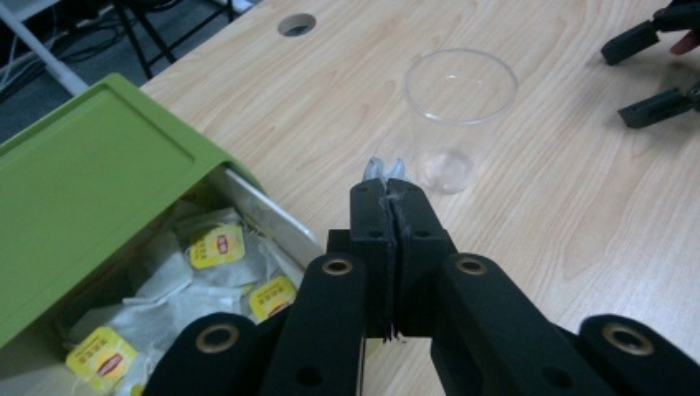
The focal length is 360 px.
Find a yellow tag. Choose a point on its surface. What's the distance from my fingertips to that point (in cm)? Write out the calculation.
Where the fingertips would meet: at (380, 222), depth ≈ 11.4 cm
Yellow tag: at (101, 358), depth ≈ 19.4 cm
Forward = object depth - fingertip depth = 19.4 - 11.4 = 8.0 cm
Right of the fingertips ≈ -14.6 cm
Down from the fingertips ≈ 8.0 cm
Total distance = sqrt(forward^2 + right^2 + down^2) = sqrt(8.0^2 + (-14.6)^2 + 8.0^2) = 18.5 cm
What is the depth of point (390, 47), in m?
0.40
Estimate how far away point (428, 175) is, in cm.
27.8
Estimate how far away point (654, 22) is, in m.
0.31
